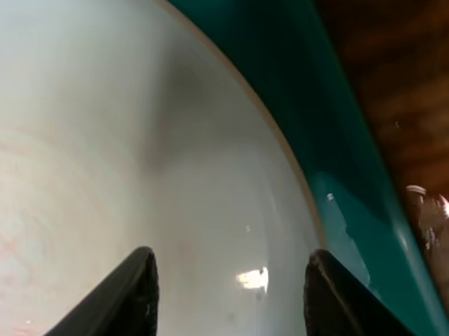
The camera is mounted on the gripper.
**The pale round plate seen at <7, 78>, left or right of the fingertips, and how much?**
Left 6 centimetres

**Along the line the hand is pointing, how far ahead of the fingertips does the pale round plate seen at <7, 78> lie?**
3 centimetres

